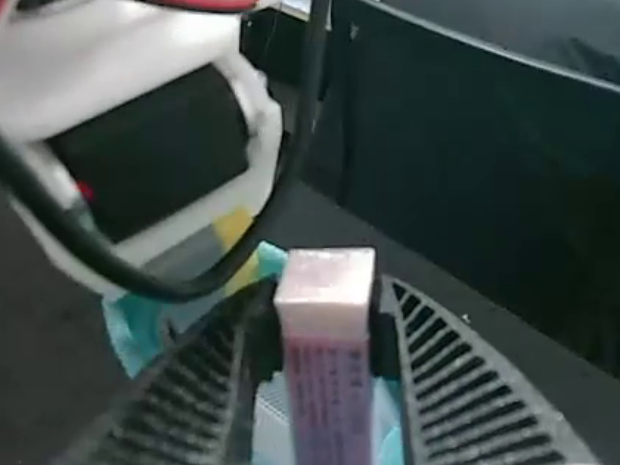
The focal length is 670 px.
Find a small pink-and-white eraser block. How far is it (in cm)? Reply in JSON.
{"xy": [326, 390], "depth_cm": 12.8}
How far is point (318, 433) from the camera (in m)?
0.133
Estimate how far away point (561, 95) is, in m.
0.680
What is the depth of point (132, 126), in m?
0.111
